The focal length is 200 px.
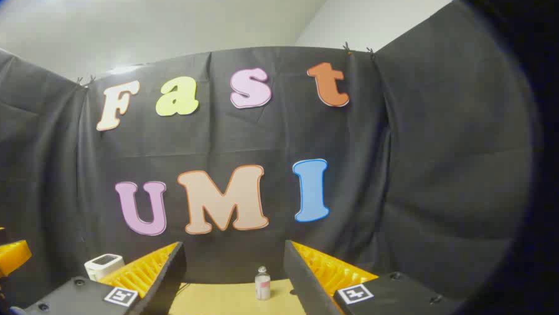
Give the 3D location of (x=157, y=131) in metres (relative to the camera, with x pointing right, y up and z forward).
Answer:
(-0.574, 0.148, 0.816)

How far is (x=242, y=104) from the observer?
936mm

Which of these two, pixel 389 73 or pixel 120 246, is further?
pixel 389 73

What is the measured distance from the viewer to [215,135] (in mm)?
872

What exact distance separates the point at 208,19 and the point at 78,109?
1.426 metres

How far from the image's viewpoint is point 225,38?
1.589m

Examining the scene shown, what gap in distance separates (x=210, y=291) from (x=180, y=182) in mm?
602

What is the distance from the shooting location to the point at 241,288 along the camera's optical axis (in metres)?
0.730

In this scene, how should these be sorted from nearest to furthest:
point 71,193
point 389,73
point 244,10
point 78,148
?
point 71,193 → point 78,148 → point 389,73 → point 244,10

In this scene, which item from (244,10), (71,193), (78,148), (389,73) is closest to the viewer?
(71,193)

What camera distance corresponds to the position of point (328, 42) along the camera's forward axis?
4.930ft

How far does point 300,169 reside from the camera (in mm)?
911

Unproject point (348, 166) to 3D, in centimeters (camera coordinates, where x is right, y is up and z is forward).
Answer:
(35.4, -4.7, 97.1)

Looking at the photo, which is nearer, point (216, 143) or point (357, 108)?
point (216, 143)

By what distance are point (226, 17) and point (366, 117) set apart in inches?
61.75

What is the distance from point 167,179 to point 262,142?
0.478 meters

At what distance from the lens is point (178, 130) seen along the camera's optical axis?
84.1 cm

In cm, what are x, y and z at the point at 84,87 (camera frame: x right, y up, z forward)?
(-125.2, 57.2, 77.1)

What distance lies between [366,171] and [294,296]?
0.744 meters

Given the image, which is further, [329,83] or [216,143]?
[329,83]

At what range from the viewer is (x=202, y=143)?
0.852m

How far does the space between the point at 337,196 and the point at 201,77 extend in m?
0.980

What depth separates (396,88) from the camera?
1000 millimetres
